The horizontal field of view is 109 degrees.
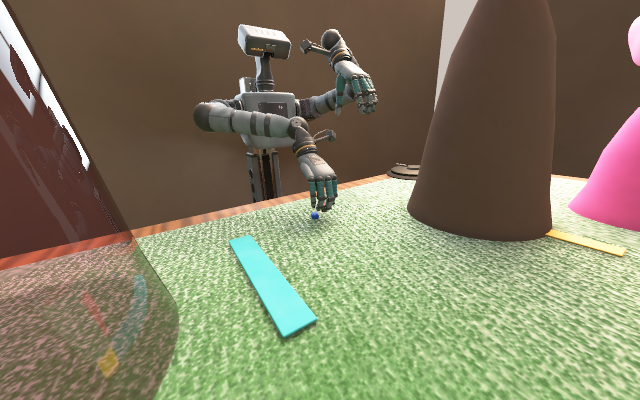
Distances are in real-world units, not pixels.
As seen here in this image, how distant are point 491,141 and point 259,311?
51.9 centimetres

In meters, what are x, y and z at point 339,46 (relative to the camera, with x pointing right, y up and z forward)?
(0.054, 0.427, 0.651)

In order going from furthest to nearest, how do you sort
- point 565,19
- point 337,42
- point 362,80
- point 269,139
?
1. point 565,19
2. point 269,139
3. point 337,42
4. point 362,80

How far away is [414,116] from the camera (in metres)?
2.19

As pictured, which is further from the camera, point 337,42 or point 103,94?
point 103,94

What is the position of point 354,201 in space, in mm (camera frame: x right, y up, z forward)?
(111, -5, 754)

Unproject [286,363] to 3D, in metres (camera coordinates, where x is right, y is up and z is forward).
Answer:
(-0.037, -0.180, 0.258)

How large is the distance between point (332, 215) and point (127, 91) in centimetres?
116.1

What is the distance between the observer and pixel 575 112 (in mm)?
2504

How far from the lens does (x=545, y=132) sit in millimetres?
451

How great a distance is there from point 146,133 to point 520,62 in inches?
56.37

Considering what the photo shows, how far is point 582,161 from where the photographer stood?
8.320 feet

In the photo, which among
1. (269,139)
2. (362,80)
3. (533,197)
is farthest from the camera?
(269,139)

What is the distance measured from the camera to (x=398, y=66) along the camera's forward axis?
1.93m

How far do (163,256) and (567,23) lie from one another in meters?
3.98

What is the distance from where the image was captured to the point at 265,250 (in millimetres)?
489

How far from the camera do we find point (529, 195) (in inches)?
18.43

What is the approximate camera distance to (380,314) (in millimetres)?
317

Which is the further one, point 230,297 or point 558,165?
point 558,165

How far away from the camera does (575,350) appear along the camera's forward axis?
257mm

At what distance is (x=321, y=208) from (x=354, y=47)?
154.4cm

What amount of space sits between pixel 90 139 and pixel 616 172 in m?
1.80

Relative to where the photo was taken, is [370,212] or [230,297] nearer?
[230,297]
